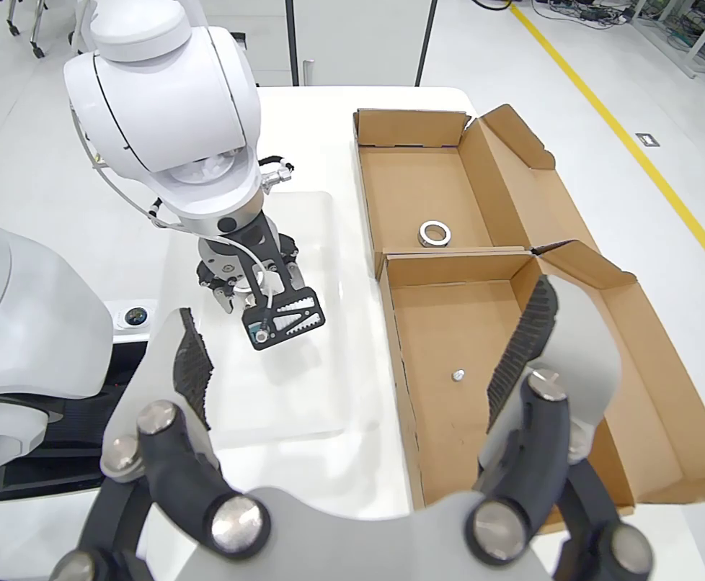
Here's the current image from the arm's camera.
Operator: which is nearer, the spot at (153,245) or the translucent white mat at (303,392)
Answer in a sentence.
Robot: Of the spot at (153,245) and the translucent white mat at (303,392), the one in front from the camera's view is the translucent white mat at (303,392).
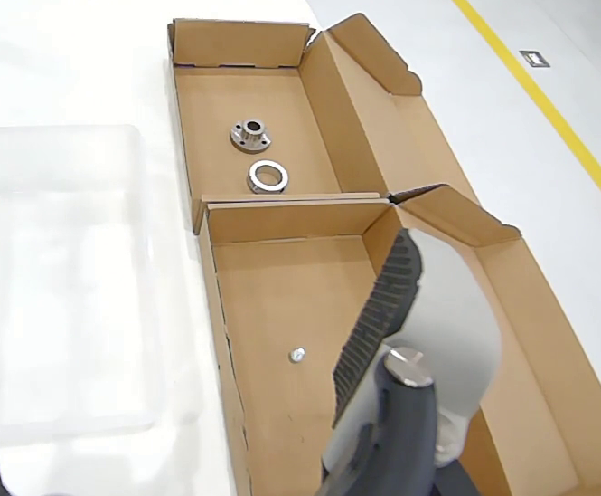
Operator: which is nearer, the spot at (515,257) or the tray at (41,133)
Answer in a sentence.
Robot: Of the spot at (515,257) and the tray at (41,133), the one in front from the camera's view is the tray at (41,133).
